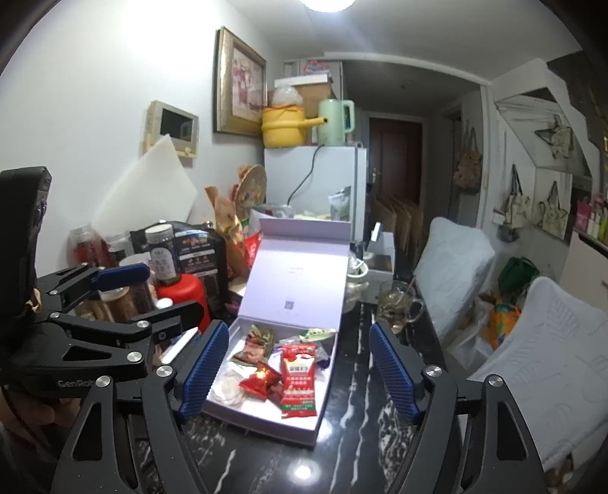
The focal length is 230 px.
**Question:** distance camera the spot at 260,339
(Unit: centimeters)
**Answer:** About 44.5 centimeters.

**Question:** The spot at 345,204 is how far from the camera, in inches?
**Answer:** Close to 31.8 inches.

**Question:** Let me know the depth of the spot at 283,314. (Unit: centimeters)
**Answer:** 48.4 centimeters or so.

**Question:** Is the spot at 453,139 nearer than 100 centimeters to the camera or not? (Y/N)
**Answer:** N

